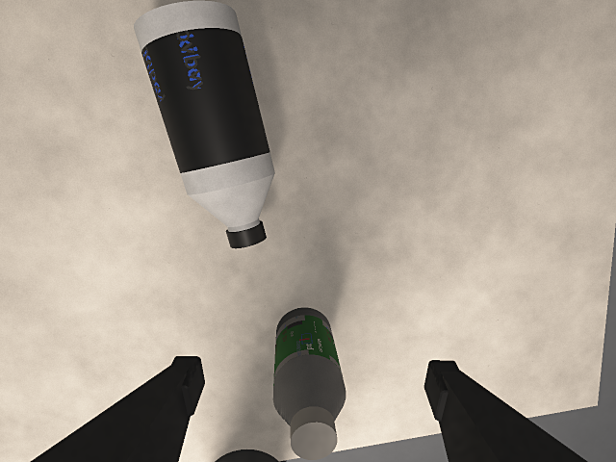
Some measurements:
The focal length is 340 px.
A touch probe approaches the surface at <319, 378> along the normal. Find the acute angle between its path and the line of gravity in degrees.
about 60 degrees
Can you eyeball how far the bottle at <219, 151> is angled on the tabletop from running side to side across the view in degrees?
about 77 degrees
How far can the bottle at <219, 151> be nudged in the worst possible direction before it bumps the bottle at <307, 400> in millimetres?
about 86 mm
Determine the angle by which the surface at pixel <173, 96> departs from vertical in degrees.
about 63 degrees
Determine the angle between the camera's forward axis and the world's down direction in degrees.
about 15 degrees
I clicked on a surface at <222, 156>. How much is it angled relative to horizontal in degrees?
about 8 degrees
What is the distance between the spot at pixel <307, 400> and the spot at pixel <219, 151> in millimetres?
about 177 mm
